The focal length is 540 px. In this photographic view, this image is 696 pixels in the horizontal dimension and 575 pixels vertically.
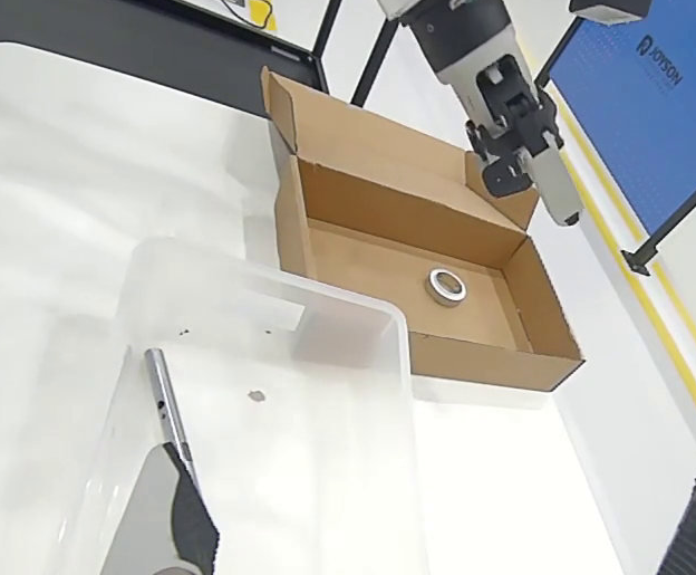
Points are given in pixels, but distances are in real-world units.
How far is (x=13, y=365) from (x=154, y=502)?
0.367m

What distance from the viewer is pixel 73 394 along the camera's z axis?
0.410 m

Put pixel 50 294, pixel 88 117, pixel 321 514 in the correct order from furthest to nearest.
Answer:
pixel 88 117, pixel 50 294, pixel 321 514

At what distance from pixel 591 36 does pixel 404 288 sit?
8.793ft

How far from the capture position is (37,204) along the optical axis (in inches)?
20.45

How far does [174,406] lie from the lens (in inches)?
16.71

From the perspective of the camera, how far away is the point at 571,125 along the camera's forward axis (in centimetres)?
273.4

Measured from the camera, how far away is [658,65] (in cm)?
231.4

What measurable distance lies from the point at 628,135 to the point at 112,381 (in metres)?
2.558

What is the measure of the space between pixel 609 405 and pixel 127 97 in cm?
151.6

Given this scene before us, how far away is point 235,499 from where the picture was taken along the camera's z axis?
0.393 metres

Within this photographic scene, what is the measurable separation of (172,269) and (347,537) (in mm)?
236

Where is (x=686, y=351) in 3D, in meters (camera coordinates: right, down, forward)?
(1.316, 0.252, 1.935)

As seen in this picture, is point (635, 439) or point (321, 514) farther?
point (635, 439)

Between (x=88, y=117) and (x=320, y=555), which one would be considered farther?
(x=88, y=117)

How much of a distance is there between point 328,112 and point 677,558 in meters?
0.728

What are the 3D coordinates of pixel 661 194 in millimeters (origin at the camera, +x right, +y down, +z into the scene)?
(1302, -396, 2179)

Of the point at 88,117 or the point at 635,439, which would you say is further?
the point at 635,439

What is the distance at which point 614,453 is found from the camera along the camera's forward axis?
145.2cm

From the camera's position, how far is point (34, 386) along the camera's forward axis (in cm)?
40.5

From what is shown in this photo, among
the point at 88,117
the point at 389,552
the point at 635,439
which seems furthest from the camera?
the point at 635,439

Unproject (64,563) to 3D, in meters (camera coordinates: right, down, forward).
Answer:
(-0.169, 0.165, 0.332)

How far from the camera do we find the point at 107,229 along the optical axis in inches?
20.86
